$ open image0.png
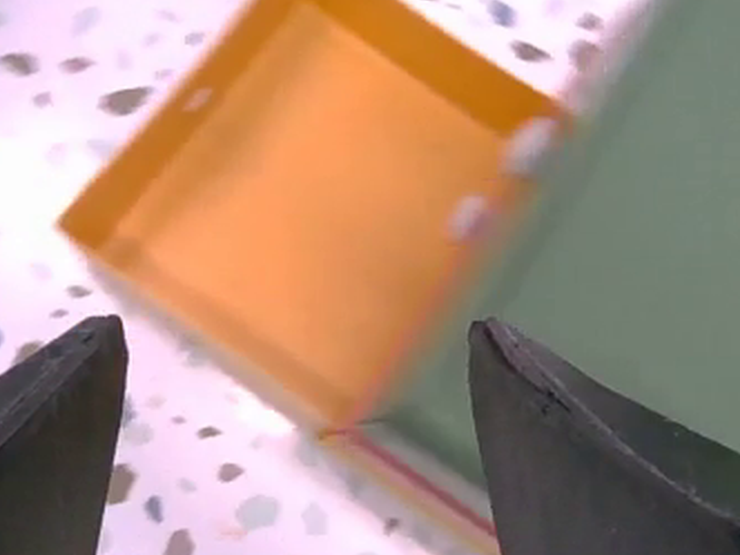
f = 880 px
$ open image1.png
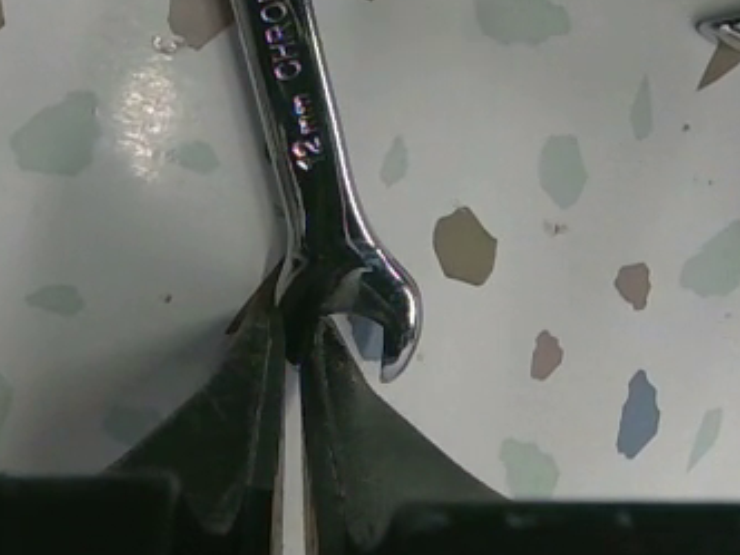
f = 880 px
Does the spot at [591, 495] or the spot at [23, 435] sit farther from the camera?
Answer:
the spot at [591, 495]
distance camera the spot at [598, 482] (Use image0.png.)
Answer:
around 90 mm
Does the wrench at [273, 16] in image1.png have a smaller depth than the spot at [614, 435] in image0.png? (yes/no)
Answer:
no
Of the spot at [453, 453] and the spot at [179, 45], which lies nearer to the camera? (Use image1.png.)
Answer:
the spot at [179, 45]
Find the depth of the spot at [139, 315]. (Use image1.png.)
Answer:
around 143 mm
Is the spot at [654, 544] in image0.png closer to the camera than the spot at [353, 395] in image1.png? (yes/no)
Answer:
yes
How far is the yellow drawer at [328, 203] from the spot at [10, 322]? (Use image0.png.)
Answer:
around 165 mm
